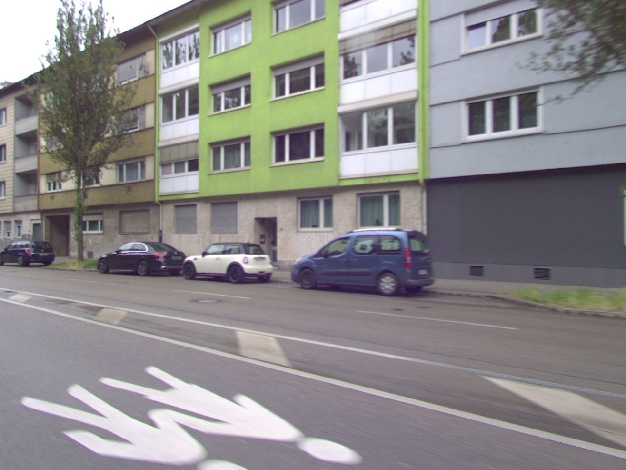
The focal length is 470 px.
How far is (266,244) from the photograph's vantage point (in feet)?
74.2

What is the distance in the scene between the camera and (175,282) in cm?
1835

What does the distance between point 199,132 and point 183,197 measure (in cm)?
339

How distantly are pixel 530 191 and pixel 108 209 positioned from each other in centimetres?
2411

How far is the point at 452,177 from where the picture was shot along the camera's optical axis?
16.4 metres

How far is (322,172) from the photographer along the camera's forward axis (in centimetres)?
1929

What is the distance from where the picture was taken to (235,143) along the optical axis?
22539 mm

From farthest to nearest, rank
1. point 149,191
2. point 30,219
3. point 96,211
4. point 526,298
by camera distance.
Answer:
1. point 30,219
2. point 96,211
3. point 149,191
4. point 526,298

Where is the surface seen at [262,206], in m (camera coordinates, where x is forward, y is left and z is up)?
(21.74, 2.35, 1.26)

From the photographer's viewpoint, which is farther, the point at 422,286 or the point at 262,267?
the point at 262,267

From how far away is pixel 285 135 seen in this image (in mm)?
20722

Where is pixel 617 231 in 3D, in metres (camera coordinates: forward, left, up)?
(13.81, -8.58, 0.11)

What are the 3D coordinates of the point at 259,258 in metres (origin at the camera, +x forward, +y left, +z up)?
(16.88, 1.90, -0.82)

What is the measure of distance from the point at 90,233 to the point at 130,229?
203 inches

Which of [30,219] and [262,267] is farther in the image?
[30,219]

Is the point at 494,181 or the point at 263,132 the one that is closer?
the point at 494,181

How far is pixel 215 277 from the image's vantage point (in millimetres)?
16884

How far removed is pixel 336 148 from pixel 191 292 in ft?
27.8

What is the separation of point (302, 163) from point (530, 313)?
1225cm

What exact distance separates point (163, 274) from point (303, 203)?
21.8ft

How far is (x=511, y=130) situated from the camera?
605 inches

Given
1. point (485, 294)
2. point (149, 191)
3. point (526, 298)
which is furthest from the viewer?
point (149, 191)

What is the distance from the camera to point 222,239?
23.2m
